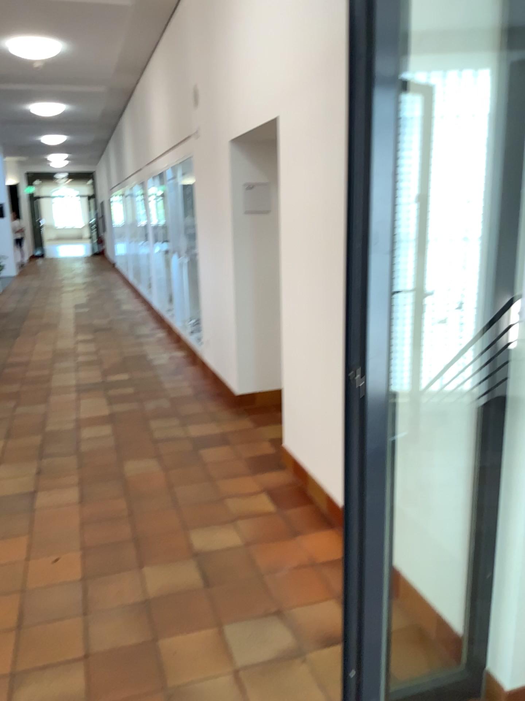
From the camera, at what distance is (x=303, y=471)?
134 inches

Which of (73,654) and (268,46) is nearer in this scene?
(73,654)

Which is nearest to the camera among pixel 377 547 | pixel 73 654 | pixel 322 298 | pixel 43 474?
pixel 377 547

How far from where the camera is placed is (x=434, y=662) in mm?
2080

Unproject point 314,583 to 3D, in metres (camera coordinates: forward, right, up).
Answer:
(2.59, 0.24, -1.07)

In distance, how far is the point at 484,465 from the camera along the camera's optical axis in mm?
1687

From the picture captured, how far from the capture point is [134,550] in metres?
2.85

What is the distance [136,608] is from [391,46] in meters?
2.24

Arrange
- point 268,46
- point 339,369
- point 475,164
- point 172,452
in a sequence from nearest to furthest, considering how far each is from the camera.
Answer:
point 475,164 → point 339,369 → point 268,46 → point 172,452

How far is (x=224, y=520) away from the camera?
311 cm

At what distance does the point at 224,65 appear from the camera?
13.5 ft

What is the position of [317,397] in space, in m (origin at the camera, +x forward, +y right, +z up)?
(3.02, 0.29, -0.28)

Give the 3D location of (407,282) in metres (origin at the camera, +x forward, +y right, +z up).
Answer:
(2.04, 0.51, 0.21)

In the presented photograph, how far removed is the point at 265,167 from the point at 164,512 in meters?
2.70

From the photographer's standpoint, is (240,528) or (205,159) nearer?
(240,528)

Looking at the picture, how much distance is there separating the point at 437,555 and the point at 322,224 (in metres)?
1.60

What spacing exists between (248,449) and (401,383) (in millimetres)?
2043

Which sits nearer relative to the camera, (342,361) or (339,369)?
(342,361)

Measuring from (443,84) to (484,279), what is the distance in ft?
2.10

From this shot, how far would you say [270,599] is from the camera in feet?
8.11

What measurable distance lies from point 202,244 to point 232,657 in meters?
3.40

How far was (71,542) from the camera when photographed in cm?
293

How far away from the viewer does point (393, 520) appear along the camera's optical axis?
7.77ft
